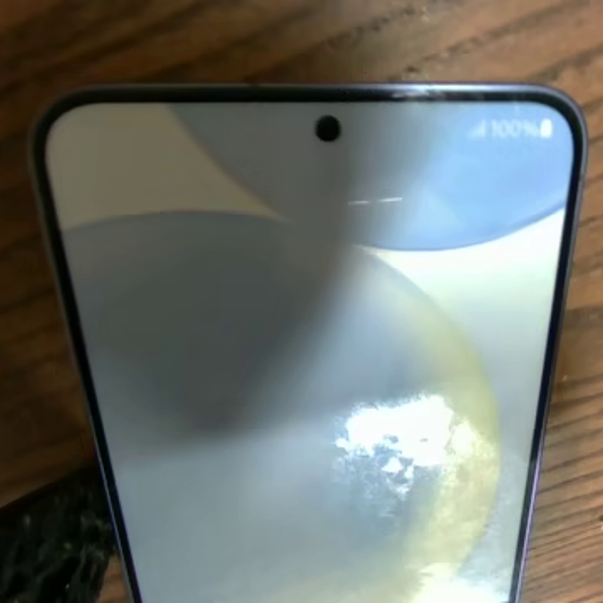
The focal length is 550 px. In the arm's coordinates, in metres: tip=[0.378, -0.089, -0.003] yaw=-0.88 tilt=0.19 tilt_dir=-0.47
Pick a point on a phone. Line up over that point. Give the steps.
Phone: at (310, 233)
Spot straight below the gripper: (368, 487)
Error right in the picture ≈ -0.009 m
Error up in the picture ≈ 0.047 m
Picture right, in the arm's axes = (cos(yaw), sin(yaw)) = (cos(-0.88), sin(-0.88)) = (0.637, -0.771)
Picture up, in the arm's axes = (-sin(yaw), cos(yaw)) = (0.771, 0.637)
Move = error right · picture right + error up · picture up = -0.009 · (0.637, -0.771) + 0.047 · (0.771, 0.637) = (0.031, 0.037) m
Goal = tip + move = (0.378, -0.089) + (0.031, 0.037) = (0.409, -0.052) m
Length of the move = √(0.031² + 0.037²) = 0.048 m
Already lined up (within 0.02 m)? 0.048 ≥ 0.02, so no
